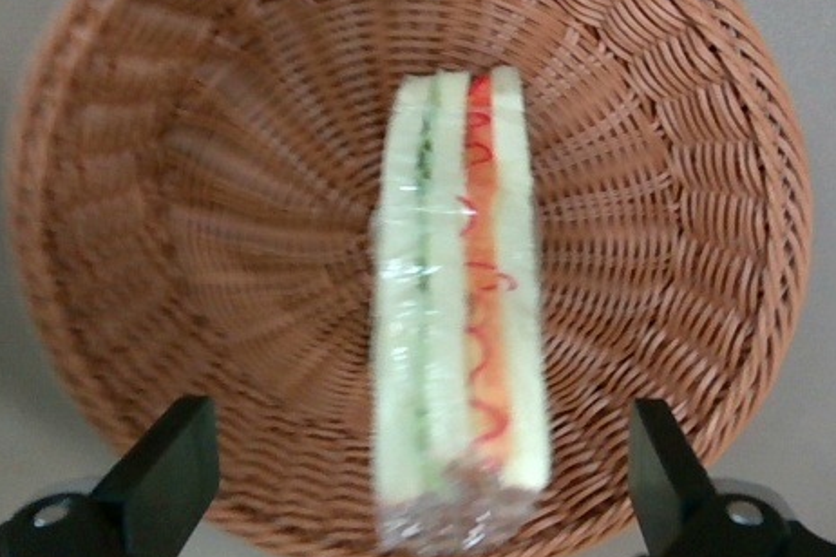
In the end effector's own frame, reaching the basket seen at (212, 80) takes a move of ten centimetres left, seven centimetres up and thirteen centimetres forward.
